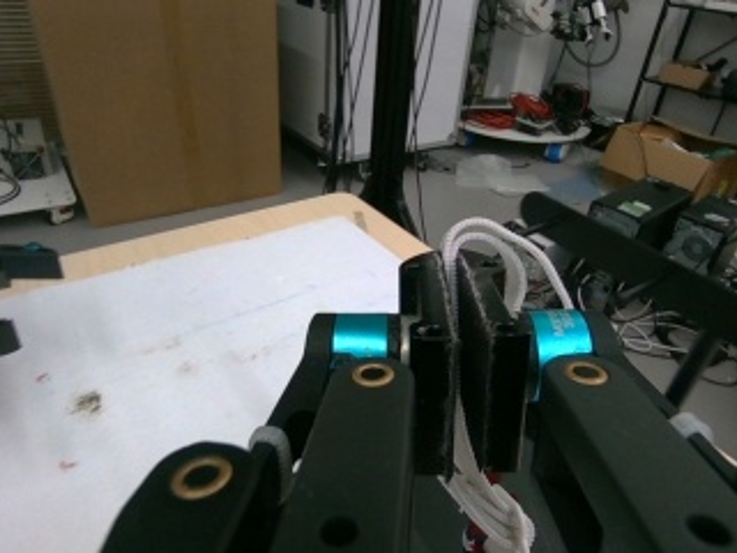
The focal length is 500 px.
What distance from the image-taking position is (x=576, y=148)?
3.018 metres

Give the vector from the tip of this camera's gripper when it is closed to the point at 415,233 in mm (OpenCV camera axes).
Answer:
(132, -137, 1422)

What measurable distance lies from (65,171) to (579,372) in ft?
7.502

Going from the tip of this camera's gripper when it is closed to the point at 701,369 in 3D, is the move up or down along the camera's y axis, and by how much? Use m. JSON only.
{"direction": "down", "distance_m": 0.043}

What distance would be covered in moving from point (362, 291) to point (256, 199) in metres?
1.692

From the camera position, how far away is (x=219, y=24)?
1.743 m

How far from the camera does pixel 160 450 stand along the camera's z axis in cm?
36.0

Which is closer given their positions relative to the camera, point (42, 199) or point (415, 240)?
point (415, 240)

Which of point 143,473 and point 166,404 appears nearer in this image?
point 143,473

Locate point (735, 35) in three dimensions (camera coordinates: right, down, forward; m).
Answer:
(1.997, -1.310, 2.592)

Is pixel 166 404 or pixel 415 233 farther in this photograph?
pixel 415 233

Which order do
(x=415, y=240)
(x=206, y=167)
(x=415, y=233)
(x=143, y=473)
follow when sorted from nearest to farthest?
(x=143, y=473) < (x=415, y=240) < (x=415, y=233) < (x=206, y=167)

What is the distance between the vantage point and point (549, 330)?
8.1 centimetres

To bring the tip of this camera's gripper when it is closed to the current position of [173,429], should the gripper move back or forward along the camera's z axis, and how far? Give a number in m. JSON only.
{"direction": "forward", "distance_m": 0.264}

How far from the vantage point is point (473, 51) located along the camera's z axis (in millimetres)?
2984

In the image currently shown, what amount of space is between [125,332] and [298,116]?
6.875ft

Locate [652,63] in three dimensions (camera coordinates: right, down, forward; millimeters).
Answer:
(1732, -1298, 2936)

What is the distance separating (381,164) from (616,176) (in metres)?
1.680

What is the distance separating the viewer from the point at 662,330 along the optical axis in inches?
60.72

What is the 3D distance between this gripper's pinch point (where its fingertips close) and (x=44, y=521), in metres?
0.328

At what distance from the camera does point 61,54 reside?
1.570 meters

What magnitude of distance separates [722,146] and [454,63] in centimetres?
132.5

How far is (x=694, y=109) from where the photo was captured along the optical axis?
2.710 m

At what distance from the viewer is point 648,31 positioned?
9.422 feet

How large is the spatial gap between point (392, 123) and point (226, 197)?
36.55 inches

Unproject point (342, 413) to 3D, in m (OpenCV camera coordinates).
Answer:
(-0.003, 0.017, 0.062)

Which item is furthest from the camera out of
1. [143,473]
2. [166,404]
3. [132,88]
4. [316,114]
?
[316,114]
